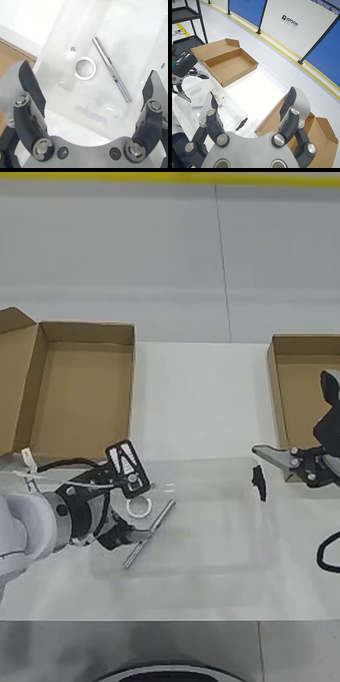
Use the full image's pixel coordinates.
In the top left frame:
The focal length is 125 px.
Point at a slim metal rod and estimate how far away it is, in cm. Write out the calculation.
Location: (112, 73)
Opposite edges: (94, 37), (130, 102)
Size in the image = sqrt((130 - 94)^2 + (102 - 37)^2) = 74 px
Real size: about 15.6 cm
Distance from the camera = focal length * real size / size in the image = 125 * 15.6 / 74 = 26.4 cm
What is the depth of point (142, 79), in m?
0.26
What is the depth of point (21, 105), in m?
0.08
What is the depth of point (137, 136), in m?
0.07
